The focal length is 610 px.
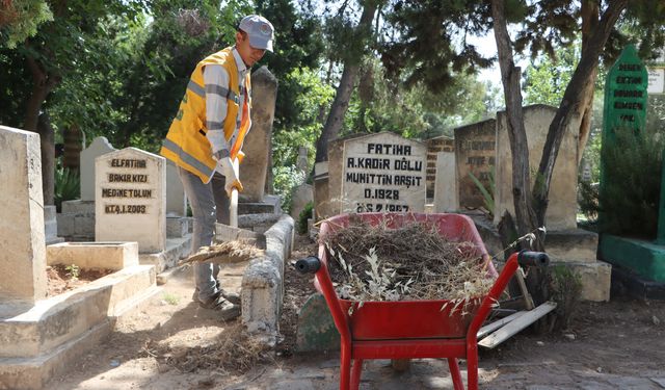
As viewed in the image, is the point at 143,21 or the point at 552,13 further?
the point at 143,21

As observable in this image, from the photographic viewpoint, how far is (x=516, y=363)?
12.7 ft

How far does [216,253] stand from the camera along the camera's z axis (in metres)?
4.13

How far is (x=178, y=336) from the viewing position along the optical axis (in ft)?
14.0

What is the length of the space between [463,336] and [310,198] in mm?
13771

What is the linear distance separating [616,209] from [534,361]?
299 centimetres

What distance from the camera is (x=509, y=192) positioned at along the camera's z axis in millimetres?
5934

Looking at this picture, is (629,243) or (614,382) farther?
(629,243)

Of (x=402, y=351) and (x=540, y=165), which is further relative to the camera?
(x=540, y=165)

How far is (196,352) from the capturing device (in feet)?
12.4

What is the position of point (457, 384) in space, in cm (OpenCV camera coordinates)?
(57, 86, 278)

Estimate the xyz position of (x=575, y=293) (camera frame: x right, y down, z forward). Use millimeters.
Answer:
(1806, 735, 4523)

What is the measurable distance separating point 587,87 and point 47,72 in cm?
813

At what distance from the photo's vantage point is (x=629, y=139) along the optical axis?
618 cm

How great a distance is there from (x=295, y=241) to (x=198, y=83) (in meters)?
5.08

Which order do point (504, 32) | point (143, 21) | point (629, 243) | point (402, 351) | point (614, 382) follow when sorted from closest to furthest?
1. point (402, 351)
2. point (614, 382)
3. point (504, 32)
4. point (629, 243)
5. point (143, 21)

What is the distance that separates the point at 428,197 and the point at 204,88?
9.16 meters

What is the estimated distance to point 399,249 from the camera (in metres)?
3.12

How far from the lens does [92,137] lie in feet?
39.6

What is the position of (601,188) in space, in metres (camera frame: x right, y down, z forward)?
(2.89, -0.07, 6.54)

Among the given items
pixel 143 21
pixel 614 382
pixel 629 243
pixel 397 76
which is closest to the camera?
pixel 614 382

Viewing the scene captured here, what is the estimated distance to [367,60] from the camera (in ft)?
45.6

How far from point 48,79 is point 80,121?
988 millimetres
